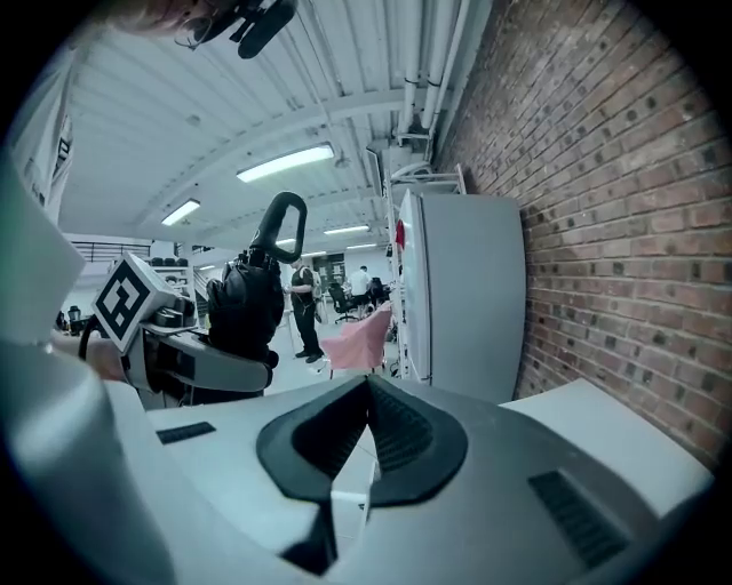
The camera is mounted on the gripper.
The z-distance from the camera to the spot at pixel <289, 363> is 2404 millimeters.
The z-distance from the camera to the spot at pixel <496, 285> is 659 millimeters.
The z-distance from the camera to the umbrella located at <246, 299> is 149 millimeters.
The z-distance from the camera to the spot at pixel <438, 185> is 1203 millimeters.
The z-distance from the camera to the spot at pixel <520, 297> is 651 millimeters.
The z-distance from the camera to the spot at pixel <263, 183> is 2368 millimeters.
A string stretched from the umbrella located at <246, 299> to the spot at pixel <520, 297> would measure 976 millimeters.
